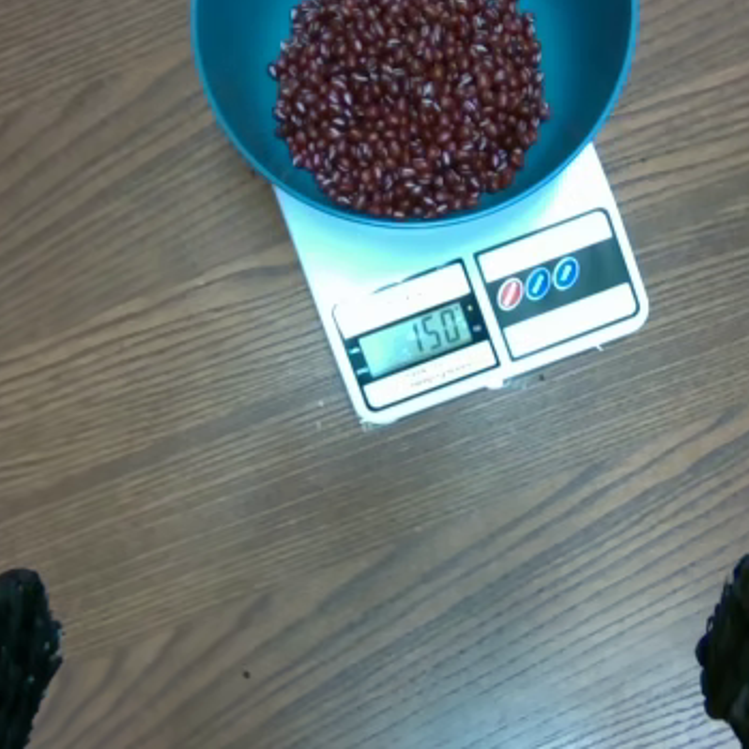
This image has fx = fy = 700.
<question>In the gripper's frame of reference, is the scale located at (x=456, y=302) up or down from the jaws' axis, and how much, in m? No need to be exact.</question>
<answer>The TCP, moving up or down in the gripper frame to center on the scale located at (x=456, y=302), needs to go 0.05m down.</answer>
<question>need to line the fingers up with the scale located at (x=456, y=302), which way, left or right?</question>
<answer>For the scale located at (x=456, y=302), it's right.</answer>
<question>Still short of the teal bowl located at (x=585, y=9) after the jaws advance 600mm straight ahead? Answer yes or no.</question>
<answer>no</answer>
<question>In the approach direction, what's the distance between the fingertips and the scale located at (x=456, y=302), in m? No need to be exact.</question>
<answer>About 0.25m along the axis.</answer>
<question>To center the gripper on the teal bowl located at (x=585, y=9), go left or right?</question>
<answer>Right, no doubt.</answer>
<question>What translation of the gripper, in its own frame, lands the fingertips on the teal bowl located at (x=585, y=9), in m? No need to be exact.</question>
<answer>Move 0.08m to the right, 0.08m up and 0.26m forward.</answer>
